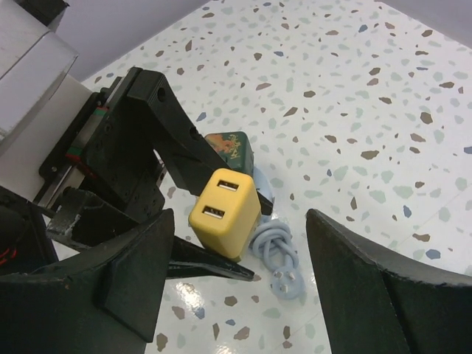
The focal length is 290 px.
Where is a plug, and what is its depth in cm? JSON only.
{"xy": [225, 215], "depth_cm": 15.2}
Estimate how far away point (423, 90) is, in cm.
43.6
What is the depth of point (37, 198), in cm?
12.3
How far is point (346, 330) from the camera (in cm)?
9.3
